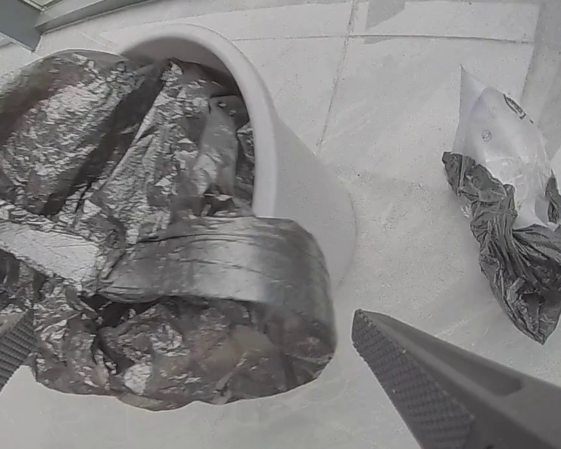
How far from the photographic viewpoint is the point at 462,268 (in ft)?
0.999

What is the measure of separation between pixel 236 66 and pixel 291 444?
14.55 inches

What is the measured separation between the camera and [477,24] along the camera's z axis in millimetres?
304

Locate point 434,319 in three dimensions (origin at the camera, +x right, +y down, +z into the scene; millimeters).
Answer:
(140, 87, 311)

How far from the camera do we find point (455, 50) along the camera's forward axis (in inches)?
12.41

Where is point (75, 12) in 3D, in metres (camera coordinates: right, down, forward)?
(-0.549, -0.575, 0.705)

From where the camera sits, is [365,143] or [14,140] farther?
[365,143]

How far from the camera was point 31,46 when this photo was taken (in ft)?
2.915

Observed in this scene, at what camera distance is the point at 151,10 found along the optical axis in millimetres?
576

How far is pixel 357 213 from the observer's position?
35.7 centimetres

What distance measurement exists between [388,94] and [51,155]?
1.062 ft

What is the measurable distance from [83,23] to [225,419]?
988 mm

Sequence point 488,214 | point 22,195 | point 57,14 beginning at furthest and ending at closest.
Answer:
point 57,14
point 488,214
point 22,195

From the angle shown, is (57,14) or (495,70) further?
(57,14)

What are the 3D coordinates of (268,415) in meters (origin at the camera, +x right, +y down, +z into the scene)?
(-0.005, 0.210, 0.369)

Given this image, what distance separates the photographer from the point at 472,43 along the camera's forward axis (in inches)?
12.07

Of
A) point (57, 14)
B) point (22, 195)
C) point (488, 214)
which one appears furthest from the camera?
point (57, 14)

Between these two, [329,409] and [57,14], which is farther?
[57,14]

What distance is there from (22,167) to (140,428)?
1.436ft

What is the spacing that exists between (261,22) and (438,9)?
9.41 inches

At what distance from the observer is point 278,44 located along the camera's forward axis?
417 millimetres

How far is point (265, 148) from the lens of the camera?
137 mm

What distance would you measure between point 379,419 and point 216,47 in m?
0.343
